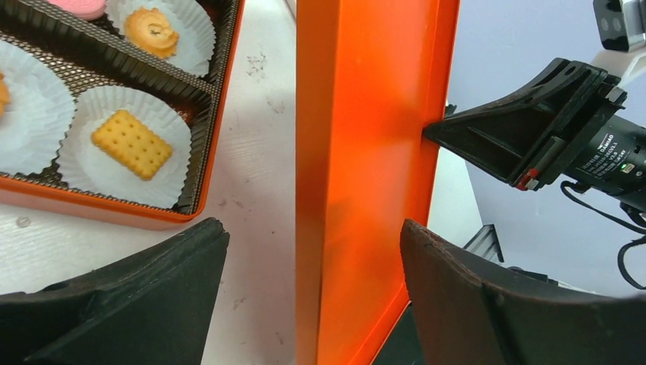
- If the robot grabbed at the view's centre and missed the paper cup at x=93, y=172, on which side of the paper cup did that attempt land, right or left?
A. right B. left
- A.
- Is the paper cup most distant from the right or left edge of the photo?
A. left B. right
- B.
